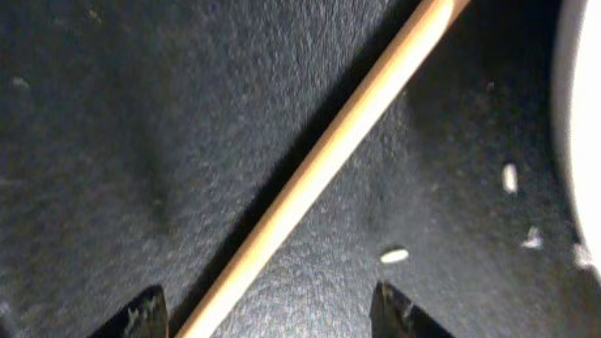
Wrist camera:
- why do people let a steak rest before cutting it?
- resting helps the meat hold on to more of its juices when you slice it.
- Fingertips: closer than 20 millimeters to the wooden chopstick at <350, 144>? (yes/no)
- no
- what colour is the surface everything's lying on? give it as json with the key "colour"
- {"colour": "black"}
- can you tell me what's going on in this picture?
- it's a close-up of a dark, textured surface with a light wooden stick, probably a chopstick, lying diagonally across it. a few small pale bits that look like rice grains are scattered on the right, next to the curved edge of something white. the dark tips of the gripper poke in at the bottom.
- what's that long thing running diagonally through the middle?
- a wooden stick, probably a chopstick
